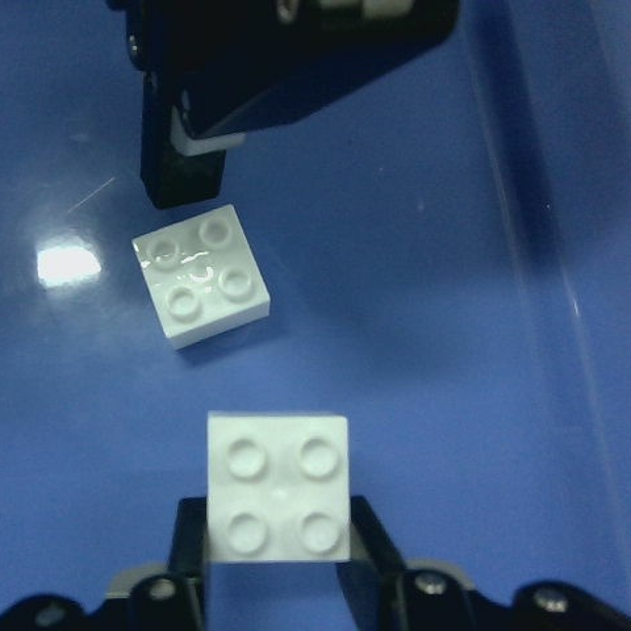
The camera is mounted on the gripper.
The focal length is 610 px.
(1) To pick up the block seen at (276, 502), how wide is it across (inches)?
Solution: Looks like 1.2 in.
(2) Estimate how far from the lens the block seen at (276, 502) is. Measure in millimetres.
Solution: The camera is 133 mm from the block seen at (276, 502).
